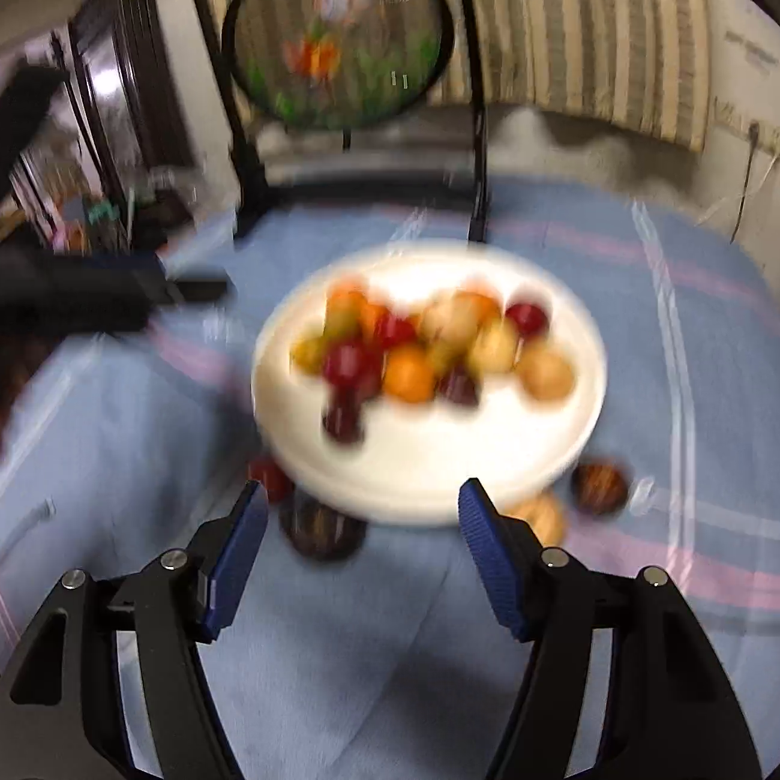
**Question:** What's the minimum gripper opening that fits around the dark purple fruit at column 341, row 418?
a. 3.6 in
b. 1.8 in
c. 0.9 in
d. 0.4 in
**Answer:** c

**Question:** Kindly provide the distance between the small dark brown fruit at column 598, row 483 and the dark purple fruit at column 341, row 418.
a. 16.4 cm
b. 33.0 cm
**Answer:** a

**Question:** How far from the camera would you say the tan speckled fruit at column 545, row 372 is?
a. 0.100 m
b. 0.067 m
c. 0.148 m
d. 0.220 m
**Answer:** d

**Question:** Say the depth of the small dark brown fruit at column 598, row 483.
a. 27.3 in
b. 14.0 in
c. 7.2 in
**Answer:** c

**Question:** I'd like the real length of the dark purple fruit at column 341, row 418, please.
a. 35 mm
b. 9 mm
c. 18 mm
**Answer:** a

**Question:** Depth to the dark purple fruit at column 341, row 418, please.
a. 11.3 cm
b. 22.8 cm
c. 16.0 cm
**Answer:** b

